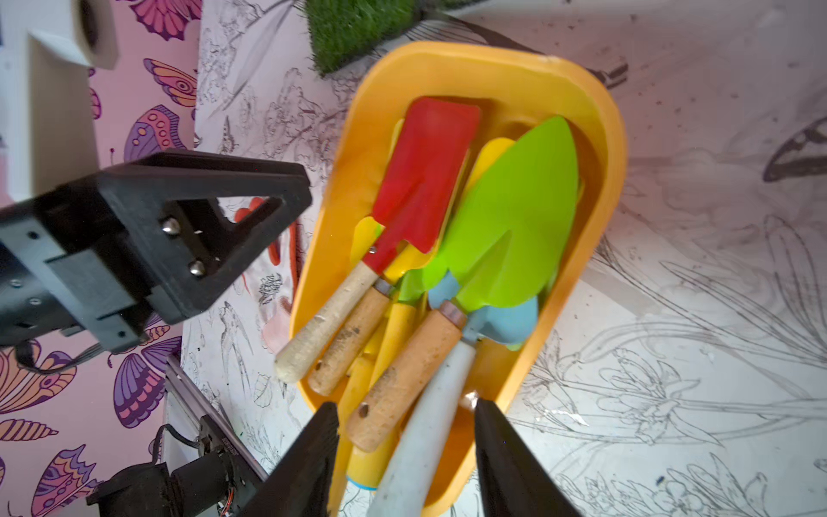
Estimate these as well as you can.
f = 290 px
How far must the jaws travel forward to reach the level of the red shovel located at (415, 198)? About 12.3 centimetres.
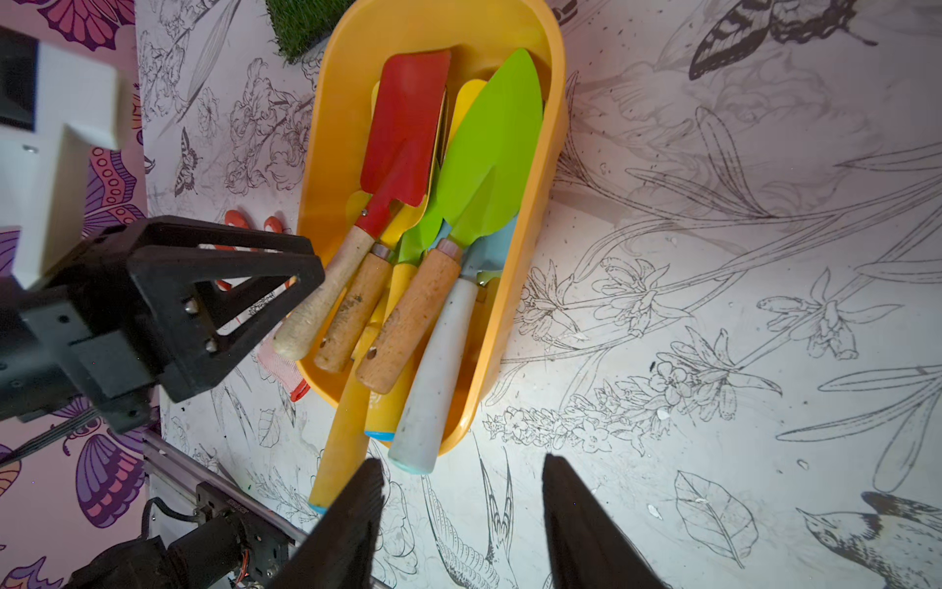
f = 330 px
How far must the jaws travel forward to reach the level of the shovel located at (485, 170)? About 14.8 centimetres.
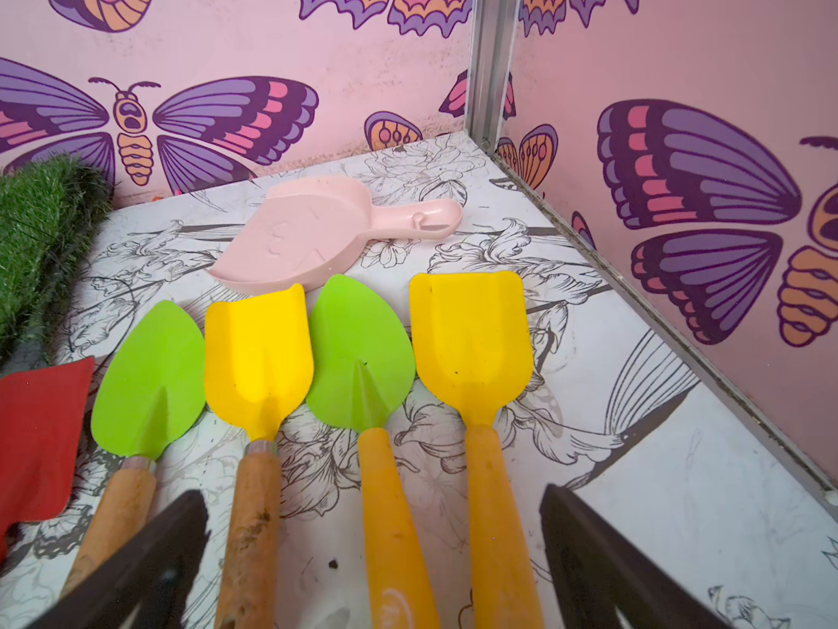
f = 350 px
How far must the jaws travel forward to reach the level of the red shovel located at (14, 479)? About 6.9 centimetres.
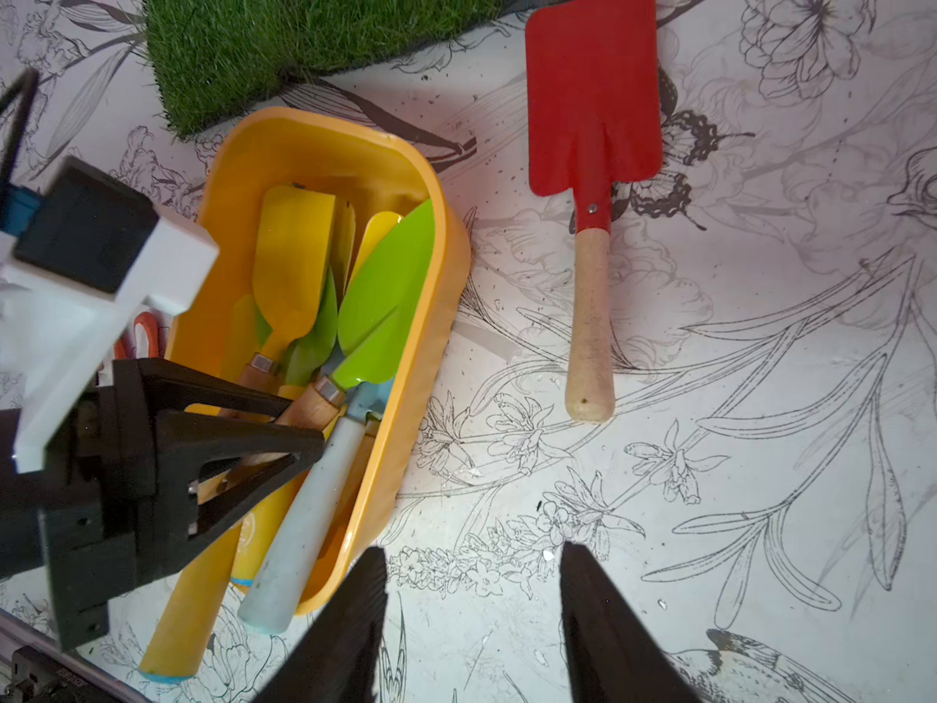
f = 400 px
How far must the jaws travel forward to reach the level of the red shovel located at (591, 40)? About 18.4 centimetres.
